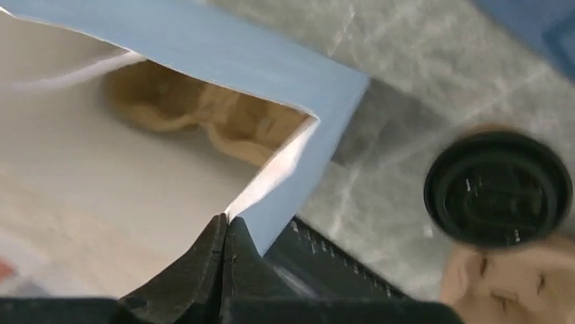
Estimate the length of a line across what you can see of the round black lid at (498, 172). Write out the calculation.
True span ≈ 7.9 cm
Edges: (498, 131), (498, 247)
Span in the image = 247 - 131 = 116 px
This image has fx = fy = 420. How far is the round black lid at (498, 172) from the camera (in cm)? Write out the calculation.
Depth = focal length * true span / span in the image = 420 * 7.9 / 116 = 28.6 cm
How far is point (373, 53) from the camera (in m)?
0.38
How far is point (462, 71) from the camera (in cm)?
35.0
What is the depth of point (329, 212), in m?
0.45
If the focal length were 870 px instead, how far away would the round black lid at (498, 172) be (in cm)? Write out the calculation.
Depth = focal length * true span / span in the image = 870 * 7.9 / 116 = 59.2 cm
